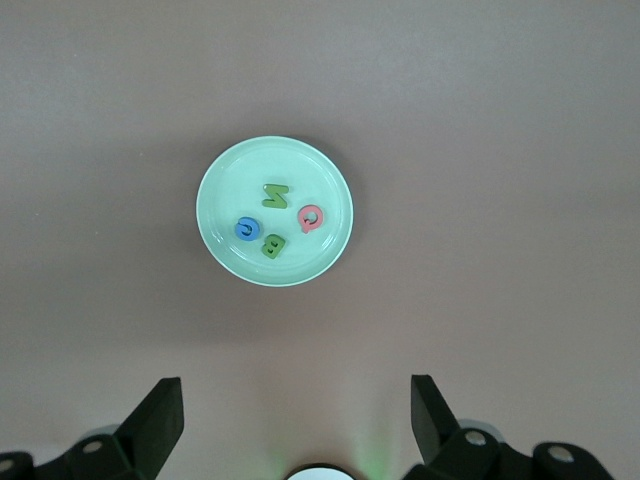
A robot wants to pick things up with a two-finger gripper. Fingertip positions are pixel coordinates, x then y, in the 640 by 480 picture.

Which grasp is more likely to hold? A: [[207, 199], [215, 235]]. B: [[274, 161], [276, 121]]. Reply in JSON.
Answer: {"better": "B", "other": "too_narrow"}

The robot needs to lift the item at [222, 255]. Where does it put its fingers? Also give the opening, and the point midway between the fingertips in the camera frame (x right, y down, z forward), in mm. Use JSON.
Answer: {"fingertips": [[193, 218], [230, 217]], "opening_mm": 50, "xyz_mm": [-145, -31, 510]}

